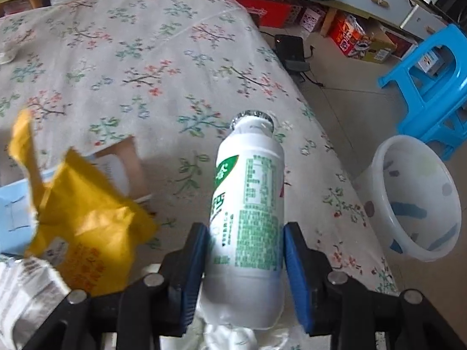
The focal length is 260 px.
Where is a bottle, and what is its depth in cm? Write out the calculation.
Pixel: (249, 204)
Edges: (209, 217), (284, 223)
Span in the image = sqrt((284 - 209)**2 + (223 - 217)**2) = 75 px
Real span ~ 3.2 cm
Distance from the camera = focal length * real span / span in the image = 260 * 3.2 / 75 = 11.1 cm
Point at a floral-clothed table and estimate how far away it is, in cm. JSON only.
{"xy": [152, 69], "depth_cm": 24.9}
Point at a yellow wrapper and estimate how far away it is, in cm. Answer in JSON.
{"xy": [93, 221], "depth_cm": 12.8}
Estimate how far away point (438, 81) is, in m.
0.92
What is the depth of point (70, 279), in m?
0.12
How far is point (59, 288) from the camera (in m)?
0.10
